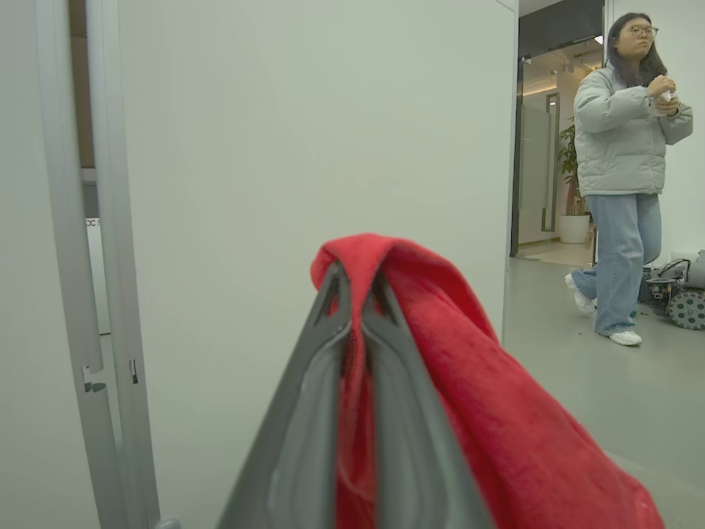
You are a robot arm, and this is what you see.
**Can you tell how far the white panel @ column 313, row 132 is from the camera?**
62.5 cm

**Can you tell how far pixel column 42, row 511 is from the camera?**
44.8 cm

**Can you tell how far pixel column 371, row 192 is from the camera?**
72.1 cm

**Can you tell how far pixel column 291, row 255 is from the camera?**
62.5 cm

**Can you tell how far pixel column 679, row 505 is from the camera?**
39.6 cm

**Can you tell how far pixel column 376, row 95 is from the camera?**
69.9 cm

